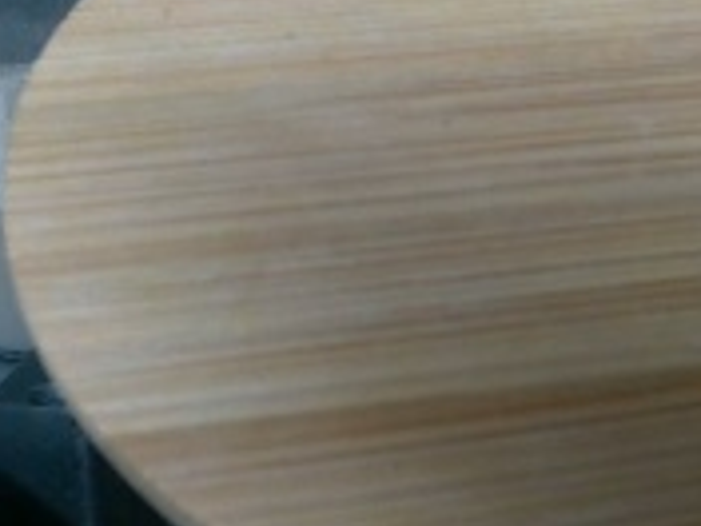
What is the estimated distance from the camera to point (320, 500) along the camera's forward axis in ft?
0.17

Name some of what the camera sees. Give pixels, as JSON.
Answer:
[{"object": "lid", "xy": [587, 264]}]

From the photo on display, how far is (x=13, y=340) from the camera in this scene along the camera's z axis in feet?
0.49

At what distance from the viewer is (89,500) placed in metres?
0.08

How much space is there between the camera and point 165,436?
0.06m
